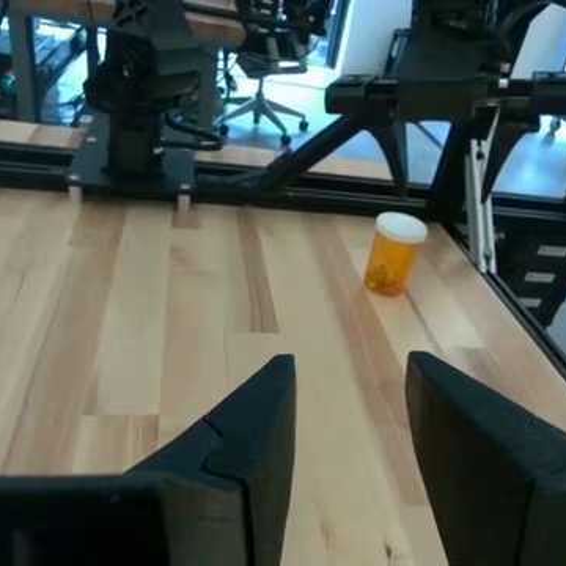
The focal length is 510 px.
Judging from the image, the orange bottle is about 7 centimetres long.
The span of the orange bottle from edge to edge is 4 centimetres.
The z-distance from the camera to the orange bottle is 45 centimetres.
